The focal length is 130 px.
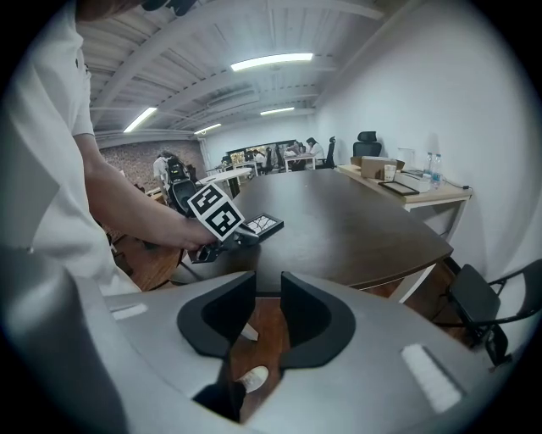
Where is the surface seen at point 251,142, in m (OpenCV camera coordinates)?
(-0.759, -2.693, 4.423)

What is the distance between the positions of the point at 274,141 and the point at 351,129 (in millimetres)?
3020

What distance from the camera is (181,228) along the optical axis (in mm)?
200

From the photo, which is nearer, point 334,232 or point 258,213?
point 334,232

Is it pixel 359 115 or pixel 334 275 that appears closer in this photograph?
pixel 334 275

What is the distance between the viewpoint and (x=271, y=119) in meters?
4.00

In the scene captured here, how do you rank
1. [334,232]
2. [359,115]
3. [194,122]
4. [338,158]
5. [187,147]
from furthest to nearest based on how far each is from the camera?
1. [187,147]
2. [194,122]
3. [338,158]
4. [359,115]
5. [334,232]

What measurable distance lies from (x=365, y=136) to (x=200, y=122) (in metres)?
4.81

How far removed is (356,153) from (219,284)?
232.8 centimetres

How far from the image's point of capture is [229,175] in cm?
179.2

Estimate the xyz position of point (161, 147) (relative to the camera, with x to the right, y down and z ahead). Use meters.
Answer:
(-3.455, -2.117, 3.006)

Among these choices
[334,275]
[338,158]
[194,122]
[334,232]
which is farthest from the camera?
[194,122]

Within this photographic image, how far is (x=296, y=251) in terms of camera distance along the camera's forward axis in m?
0.30

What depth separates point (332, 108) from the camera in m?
2.38

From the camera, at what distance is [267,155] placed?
12.502 feet

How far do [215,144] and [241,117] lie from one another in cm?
146.5

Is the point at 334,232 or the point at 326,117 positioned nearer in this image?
the point at 334,232

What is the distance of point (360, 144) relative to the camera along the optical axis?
157.3cm

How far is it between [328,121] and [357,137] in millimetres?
1861

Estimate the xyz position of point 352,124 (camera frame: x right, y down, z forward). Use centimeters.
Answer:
(152.3, -168.7, 186.0)

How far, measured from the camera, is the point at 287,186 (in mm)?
797

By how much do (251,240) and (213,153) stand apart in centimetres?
548.2

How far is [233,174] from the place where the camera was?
1.83m
